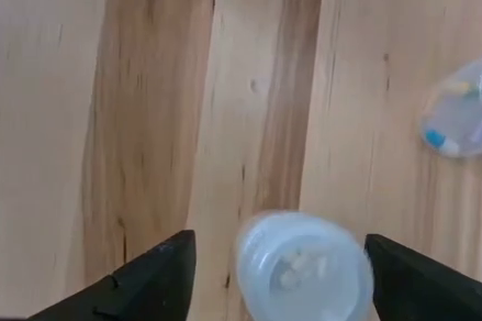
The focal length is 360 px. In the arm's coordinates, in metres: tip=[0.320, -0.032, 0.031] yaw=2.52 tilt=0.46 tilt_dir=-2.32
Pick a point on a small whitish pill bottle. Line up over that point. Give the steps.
Small whitish pill bottle: pixel (303, 277)
Where the gripper would land: (286, 252)
Error right in the picture ≈ 0.000 m
Error up in the picture ≈ -0.005 m
Picture right, in the arm's axes = (cos(yaw), sin(yaw)) = (cos(2.52), sin(2.52)) = (-0.813, 0.582)
Picture up, in the arm's axes = (-sin(yaw), cos(yaw)) = (-0.582, -0.813)
Move = error right * picture right + error up * picture up = 0.000 * (-0.813, 0.582) + (-0.005) * (-0.582, -0.813) = (0.003, 0.004) m
Goal = tip + move = (0.320, -0.032) + (0.003, 0.004) = (0.323, -0.028) m
Distance to move = sqrt(0.003^2 + 0.004^2) = 0.005 m
Lined up already (within 0.02 m)? 0.005 < 0.02, so yes
